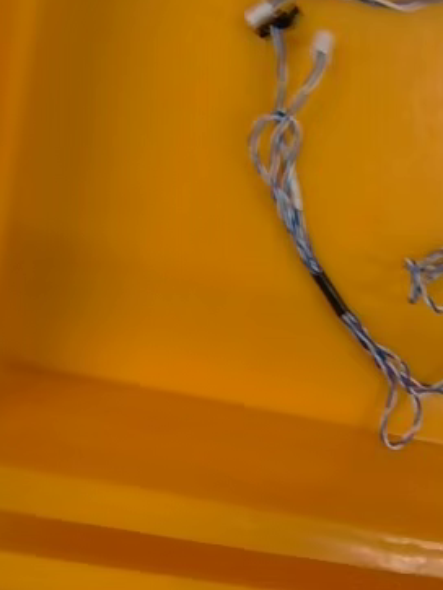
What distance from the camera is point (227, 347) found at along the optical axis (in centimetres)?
24.3

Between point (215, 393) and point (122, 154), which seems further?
point (215, 393)

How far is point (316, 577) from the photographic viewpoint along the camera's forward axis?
208 mm

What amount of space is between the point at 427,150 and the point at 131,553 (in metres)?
0.168

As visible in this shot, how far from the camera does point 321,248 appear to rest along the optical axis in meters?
0.235

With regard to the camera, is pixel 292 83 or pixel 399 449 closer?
pixel 292 83

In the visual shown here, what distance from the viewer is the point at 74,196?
0.733ft

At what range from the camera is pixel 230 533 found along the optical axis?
0.630ft

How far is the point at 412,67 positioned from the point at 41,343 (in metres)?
0.160

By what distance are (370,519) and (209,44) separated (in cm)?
16.1

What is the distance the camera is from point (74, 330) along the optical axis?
0.236m

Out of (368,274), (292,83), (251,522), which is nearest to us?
(251,522)

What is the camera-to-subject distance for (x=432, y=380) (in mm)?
253

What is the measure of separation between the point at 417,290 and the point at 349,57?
85 millimetres

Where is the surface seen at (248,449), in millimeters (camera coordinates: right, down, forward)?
(10, 55, 225)

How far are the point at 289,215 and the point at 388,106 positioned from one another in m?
0.049

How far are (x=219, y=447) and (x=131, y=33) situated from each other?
0.139m

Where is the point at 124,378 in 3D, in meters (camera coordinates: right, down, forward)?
(-0.037, 0.032, 0.243)

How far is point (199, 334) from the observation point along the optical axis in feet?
0.789

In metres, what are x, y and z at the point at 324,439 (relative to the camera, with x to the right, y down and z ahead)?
(0.040, 0.056, 0.245)

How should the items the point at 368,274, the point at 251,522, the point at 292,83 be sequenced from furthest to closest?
the point at 368,274
the point at 292,83
the point at 251,522

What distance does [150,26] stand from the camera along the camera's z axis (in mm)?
211
